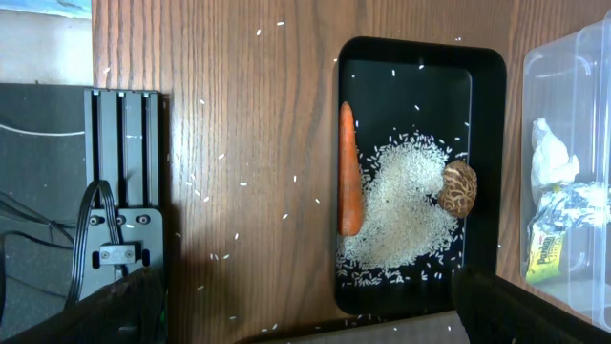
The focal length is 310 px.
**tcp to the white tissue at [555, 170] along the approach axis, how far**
257 mm.

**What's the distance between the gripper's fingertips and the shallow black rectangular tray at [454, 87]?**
332 mm.

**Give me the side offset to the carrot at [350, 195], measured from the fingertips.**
Right by 43 mm.

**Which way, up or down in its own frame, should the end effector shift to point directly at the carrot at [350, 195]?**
Down.

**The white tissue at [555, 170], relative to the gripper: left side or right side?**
Right.

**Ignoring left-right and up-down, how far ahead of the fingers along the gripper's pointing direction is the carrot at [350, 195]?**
197 mm.

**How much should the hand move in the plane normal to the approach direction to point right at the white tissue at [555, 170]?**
Right by 292 mm; down by 85 mm.

